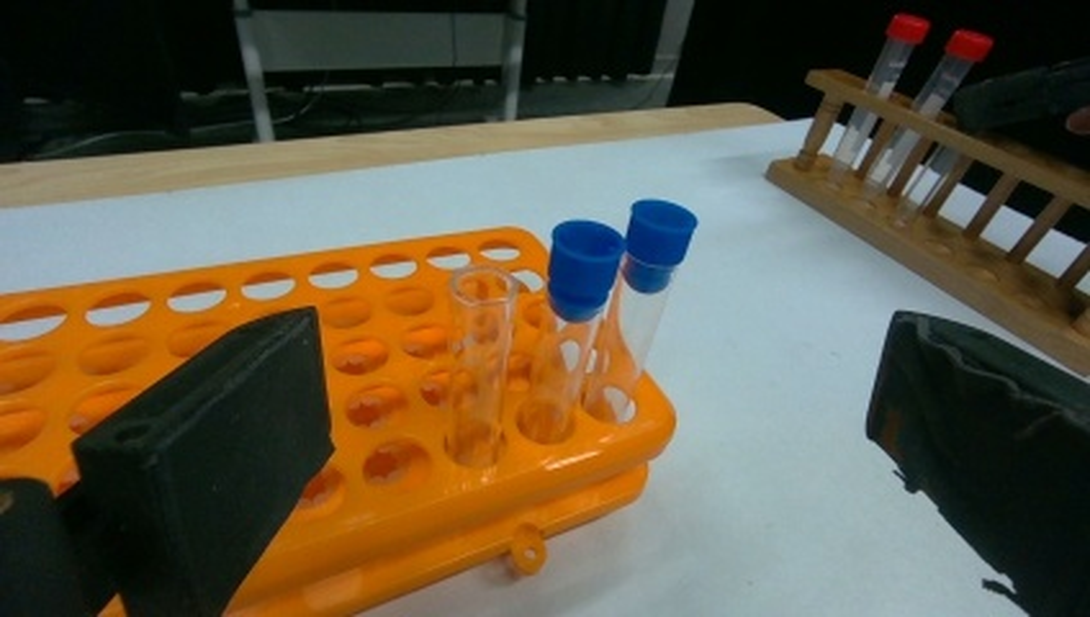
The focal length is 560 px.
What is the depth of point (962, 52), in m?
0.328
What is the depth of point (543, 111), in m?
2.189
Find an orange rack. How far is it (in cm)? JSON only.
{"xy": [407, 518], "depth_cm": 14.3}
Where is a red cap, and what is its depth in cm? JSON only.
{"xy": [911, 26], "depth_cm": 34.1}
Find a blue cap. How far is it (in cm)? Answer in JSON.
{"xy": [587, 242], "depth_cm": 12.6}
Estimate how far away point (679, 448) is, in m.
0.229
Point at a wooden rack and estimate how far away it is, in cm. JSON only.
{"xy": [1034, 302], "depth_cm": 33.2}
